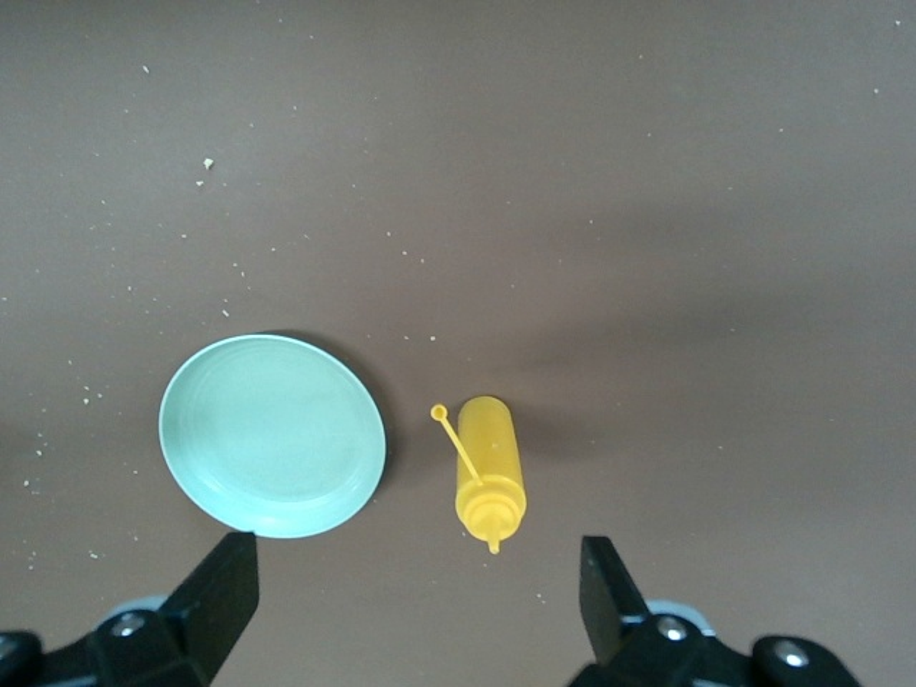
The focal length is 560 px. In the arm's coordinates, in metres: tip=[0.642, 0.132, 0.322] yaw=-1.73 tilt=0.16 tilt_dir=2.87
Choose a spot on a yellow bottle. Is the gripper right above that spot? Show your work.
Yellow bottle: at (491, 501)
Going straight down, the gripper lands at: (451, 313)
Gap right in the picture ≈ 0.028 m
Gap up in the picture ≈ -0.093 m
Picture right, in the arm's axes = (cos(yaw), sin(yaw)) = (cos(-1.73), sin(-1.73)) = (-0.159, -0.987)
Picture up, in the arm's axes = (-sin(yaw), cos(yaw)) = (0.987, -0.159)
Move = gap right * picture right + gap up * picture up = 0.028 * (-0.159, -0.987) + (-0.093) * (0.987, -0.159) = (-0.096, -0.013) m
Target = tip + move = (0.642, 0.132) + (-0.096, -0.013) = (0.546, 0.119) m
Distance to move = sqrt((-0.096)^2 + (-0.013)^2) = 0.097 m
Lined up (within 0.02 m)? 0.097 >= 0.02, so no
